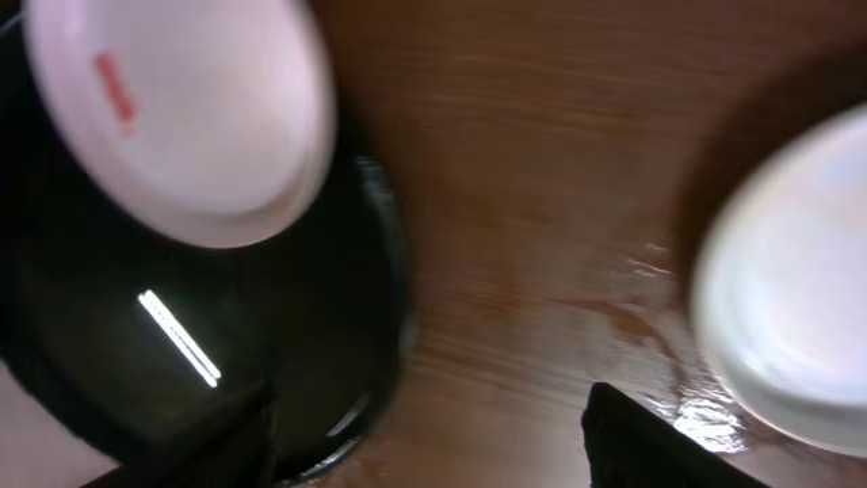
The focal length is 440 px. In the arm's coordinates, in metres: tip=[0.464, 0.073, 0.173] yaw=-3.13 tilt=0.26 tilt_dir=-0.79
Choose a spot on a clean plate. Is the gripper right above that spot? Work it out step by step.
Clean plate: pixel (794, 293)
Where the gripper would land: (485, 229)
Error right in the picture ~ 0.172 m
Error up in the picture ~ -0.028 m
Picture right, in the arm's axes = (cos(yaw), sin(yaw)) = (cos(-3.13), sin(-3.13)) = (-1.000, -0.012)
Picture up, in the arm's axes = (-sin(yaw), cos(yaw)) = (0.012, -1.000)
Move = error right * picture right + error up * picture up = 0.172 * (-1.000, -0.012) + (-0.028) * (0.012, -1.000) = (-0.172, 0.026) m
Goal = tip + move = (0.464, 0.073) + (-0.172, 0.026) = (0.292, 0.099) m
Distance to move = sqrt((-0.172)**2 + 0.026**2) = 0.174 m
Lined up (within 0.02 m)? 0.174 >= 0.02, so no
